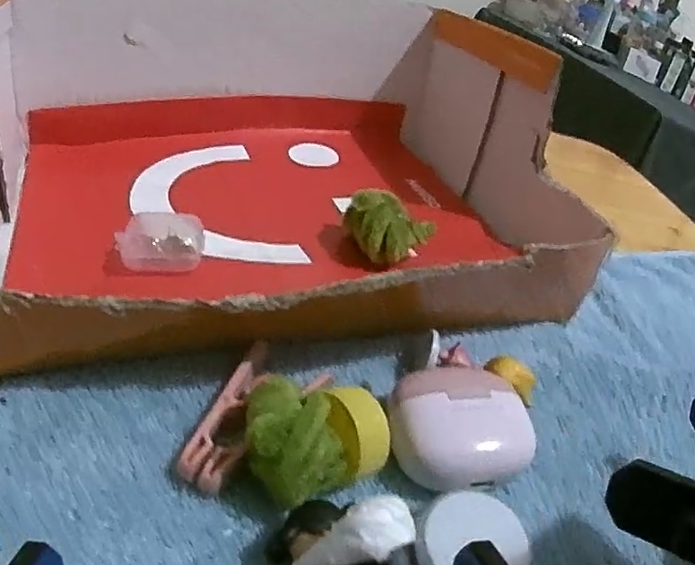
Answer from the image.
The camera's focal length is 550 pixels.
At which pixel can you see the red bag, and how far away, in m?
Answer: I don't see any red bag in this image.
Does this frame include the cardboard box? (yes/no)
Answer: Yes
